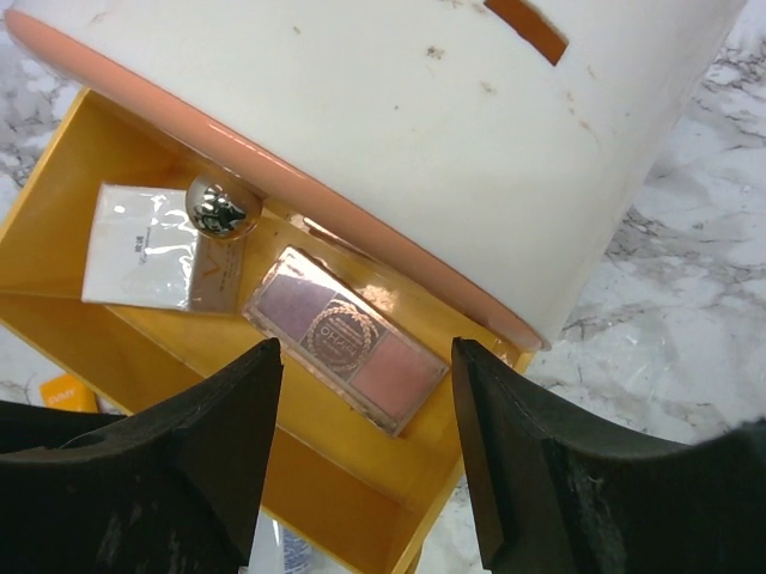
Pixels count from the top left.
Question: With the camera held level facing north, which way from centre lies the white compact at pixel column 150, row 260, west or east?
[A] east
[B] west
Answer: B

Question: Looking through the back of a transparency of this image, is the pink palette at pixel column 328, row 328 on the right or left of the white compact at pixel column 150, row 260?
[A] left
[B] right
Answer: A

